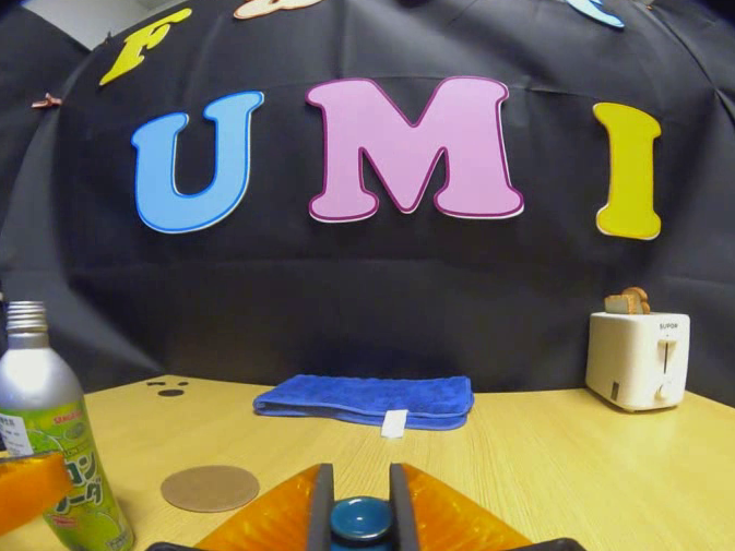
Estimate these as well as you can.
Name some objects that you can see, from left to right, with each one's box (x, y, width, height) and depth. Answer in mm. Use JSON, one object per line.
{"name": "blue letter U", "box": [131, 91, 132, 142], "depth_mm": 616}
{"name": "brown round coaster", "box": [161, 466, 99, 47], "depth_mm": 280}
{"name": "blue towel", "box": [253, 374, 220, 56], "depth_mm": 520}
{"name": "pink letter M", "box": [307, 76, 217, 147], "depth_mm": 513}
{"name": "white toaster", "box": [585, 312, 105, 99], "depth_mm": 405}
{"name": "yellow letter I", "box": [593, 103, 68, 137], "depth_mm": 488}

